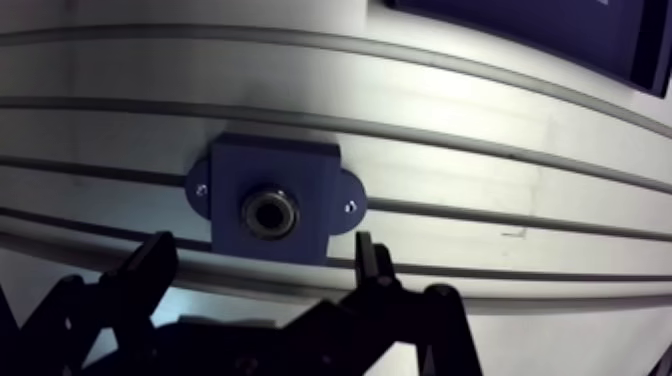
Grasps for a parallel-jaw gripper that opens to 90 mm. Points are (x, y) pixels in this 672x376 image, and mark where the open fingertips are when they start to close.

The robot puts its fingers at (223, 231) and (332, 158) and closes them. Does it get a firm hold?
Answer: No

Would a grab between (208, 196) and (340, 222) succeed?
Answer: Yes

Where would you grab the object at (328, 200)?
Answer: [[206, 188], [344, 205]]

